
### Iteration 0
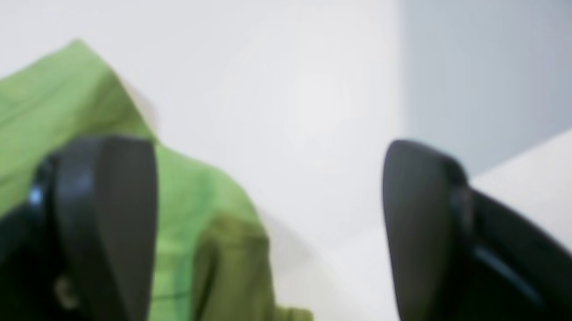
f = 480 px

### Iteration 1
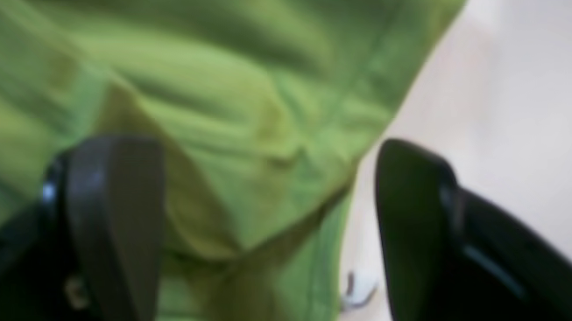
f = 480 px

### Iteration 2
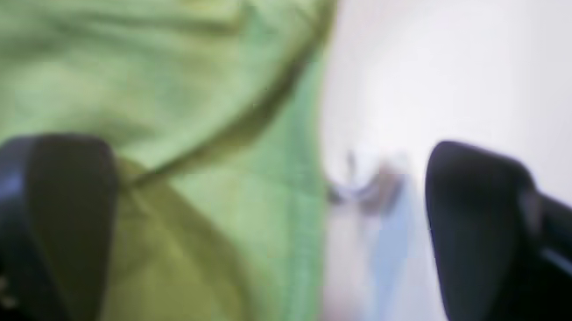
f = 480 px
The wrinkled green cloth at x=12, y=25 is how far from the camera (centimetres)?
9.2 centimetres
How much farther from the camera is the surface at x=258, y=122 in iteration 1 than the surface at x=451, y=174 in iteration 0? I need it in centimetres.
7.1 centimetres
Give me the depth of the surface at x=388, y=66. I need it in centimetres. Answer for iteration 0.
21.6 centimetres
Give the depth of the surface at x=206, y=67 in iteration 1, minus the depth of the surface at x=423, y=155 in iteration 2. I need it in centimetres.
2.4 centimetres
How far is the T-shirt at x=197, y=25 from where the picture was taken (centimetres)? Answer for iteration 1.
15.1 centimetres
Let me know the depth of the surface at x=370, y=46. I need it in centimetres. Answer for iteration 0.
21.7 centimetres
